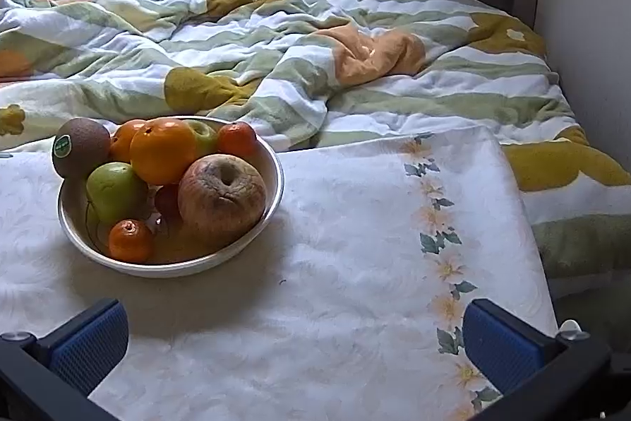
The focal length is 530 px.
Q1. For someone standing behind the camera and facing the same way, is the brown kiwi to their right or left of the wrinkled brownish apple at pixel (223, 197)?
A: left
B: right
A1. A

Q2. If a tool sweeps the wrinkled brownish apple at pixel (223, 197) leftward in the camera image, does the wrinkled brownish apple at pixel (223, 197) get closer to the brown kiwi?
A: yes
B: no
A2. A

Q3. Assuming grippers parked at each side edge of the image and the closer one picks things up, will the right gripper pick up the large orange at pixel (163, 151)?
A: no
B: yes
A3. A

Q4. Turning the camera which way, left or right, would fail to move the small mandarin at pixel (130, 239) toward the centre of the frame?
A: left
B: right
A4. B

